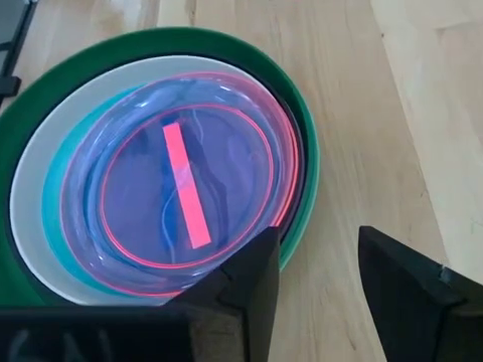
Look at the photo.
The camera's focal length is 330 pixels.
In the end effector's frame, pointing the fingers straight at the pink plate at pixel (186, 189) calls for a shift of 0.08 m left and 0.03 m down.
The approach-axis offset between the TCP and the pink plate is 0.11 m.
